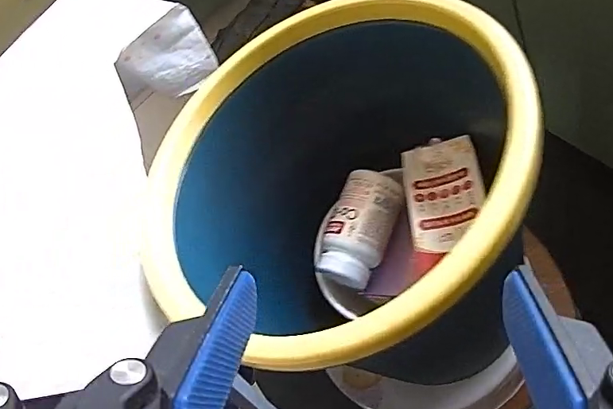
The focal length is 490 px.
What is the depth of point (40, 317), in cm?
19.1
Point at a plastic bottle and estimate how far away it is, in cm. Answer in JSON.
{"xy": [354, 242], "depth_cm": 34.9}
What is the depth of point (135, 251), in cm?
26.5
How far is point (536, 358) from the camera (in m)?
0.090
